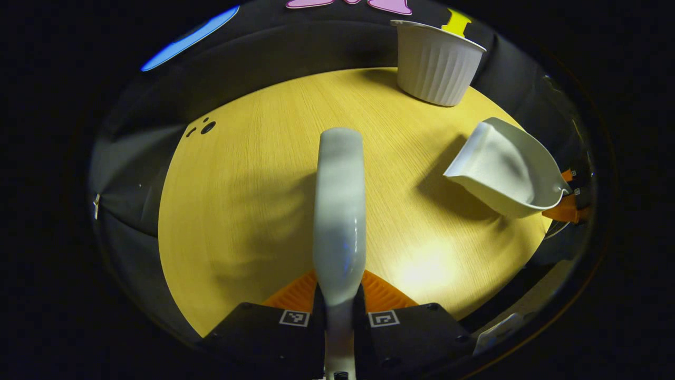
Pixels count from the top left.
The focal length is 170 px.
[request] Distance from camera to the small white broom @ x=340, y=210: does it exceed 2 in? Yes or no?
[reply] Yes.
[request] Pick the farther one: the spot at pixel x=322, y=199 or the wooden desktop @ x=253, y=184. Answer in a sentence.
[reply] In terms of distance to the camera, between the spot at pixel x=322, y=199 and the wooden desktop @ x=253, y=184 the larger belongs to the wooden desktop @ x=253, y=184.
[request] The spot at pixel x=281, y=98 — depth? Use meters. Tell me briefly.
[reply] The depth of the spot at pixel x=281, y=98 is 0.322 m.
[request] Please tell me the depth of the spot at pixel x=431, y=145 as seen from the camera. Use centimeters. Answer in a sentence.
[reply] From the lens, the spot at pixel x=431, y=145 is about 23.7 cm away.
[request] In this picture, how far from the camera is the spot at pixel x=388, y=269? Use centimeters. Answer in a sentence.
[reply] The estimated depth of the spot at pixel x=388, y=269 from the camera is 17.1 cm.
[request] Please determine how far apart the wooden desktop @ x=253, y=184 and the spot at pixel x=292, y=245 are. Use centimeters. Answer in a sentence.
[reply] A straight line from the wooden desktop @ x=253, y=184 to the spot at pixel x=292, y=245 would be 12.0 cm long.
